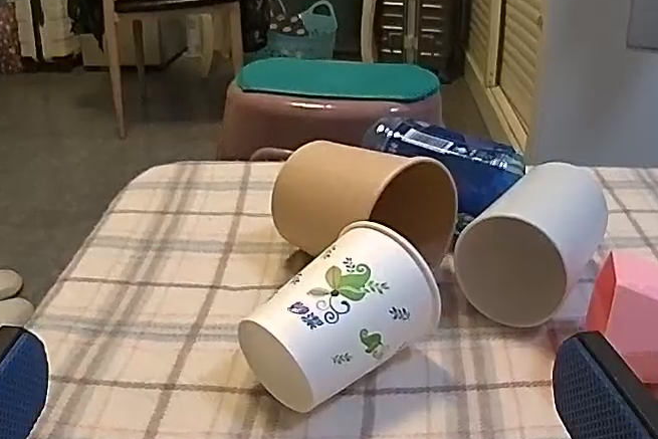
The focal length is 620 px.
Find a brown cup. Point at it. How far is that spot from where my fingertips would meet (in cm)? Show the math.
Where the fingertips would meet: at (297, 320), depth ≈ 13.1 cm
Brown cup: at (330, 184), depth ≈ 35.7 cm
Forward = object depth - fingertip depth = 35.7 - 13.1 = 22.6 cm
Right of the fingertips ≈ 1.8 cm
Down from the fingertips ≈ -2.0 cm
Straight-line distance = sqrt(forward^2 + right^2 + down^2) = sqrt(22.6^2 + 1.8^2 + (-2.0)^2) = 22.8 cm
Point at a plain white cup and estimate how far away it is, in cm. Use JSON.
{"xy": [524, 252], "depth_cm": 31.4}
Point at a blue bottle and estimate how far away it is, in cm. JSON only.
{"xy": [485, 171], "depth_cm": 39.5}
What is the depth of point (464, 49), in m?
2.529
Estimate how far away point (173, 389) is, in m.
0.293
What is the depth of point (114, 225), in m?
0.445
